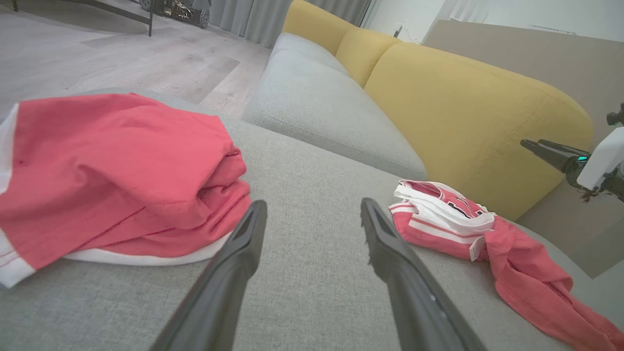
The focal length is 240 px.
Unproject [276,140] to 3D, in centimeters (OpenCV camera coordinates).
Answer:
(-5.9, -7.5, 39.2)

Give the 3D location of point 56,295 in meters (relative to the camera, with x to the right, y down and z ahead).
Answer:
(-0.150, 0.064, 0.131)

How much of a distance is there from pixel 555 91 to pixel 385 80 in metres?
0.834

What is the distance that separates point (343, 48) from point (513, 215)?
2156mm

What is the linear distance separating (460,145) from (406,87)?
48.7cm

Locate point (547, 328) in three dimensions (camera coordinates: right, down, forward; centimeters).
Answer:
(27.4, 16.6, 25.9)

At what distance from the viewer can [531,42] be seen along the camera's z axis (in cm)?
90.1

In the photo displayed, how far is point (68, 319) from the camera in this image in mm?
126

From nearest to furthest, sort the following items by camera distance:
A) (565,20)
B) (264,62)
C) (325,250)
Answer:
(325,250), (565,20), (264,62)

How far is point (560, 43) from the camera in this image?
31.05 inches

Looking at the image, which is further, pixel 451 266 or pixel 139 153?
pixel 451 266

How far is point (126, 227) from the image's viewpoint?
6.10 inches

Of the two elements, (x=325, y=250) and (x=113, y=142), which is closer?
(x=113, y=142)

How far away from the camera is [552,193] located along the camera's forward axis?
0.700 metres

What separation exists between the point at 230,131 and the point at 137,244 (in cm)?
23.4

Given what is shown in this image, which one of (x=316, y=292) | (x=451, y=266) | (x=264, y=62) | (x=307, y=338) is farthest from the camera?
(x=264, y=62)

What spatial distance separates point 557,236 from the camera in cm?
66.7

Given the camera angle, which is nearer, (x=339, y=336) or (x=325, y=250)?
(x=339, y=336)

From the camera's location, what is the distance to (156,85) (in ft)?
3.808

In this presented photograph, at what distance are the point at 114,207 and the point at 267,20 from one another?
3.708 metres

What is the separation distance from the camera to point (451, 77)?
0.820m

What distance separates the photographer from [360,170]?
1.370 ft

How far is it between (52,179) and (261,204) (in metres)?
0.150
